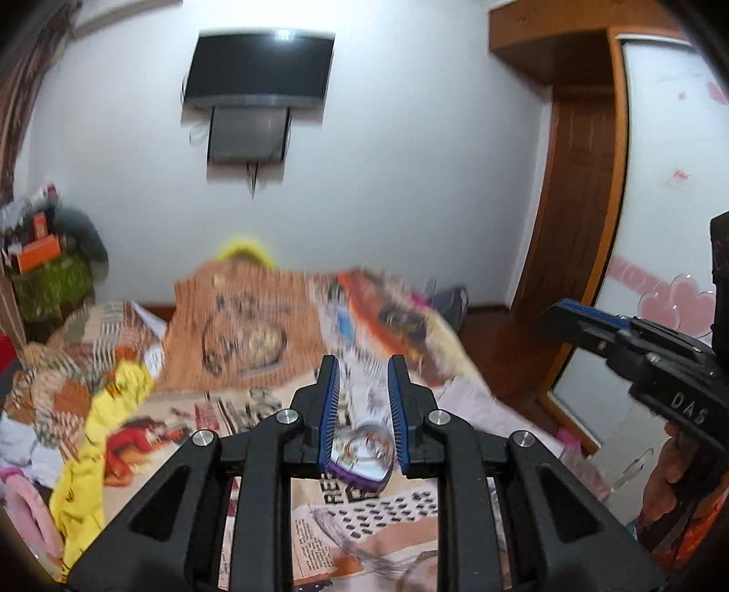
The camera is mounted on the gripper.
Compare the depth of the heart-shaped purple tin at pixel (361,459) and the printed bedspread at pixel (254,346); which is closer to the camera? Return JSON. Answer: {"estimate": "heart-shaped purple tin"}
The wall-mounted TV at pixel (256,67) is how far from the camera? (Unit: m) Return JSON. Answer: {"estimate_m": 0.953}
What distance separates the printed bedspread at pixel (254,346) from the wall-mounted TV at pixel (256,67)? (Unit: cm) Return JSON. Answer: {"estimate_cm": 130.1}
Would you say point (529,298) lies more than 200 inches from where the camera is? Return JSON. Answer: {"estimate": false}
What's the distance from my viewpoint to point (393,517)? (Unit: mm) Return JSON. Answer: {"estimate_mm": 248}
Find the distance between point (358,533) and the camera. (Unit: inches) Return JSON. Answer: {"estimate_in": 8.8}
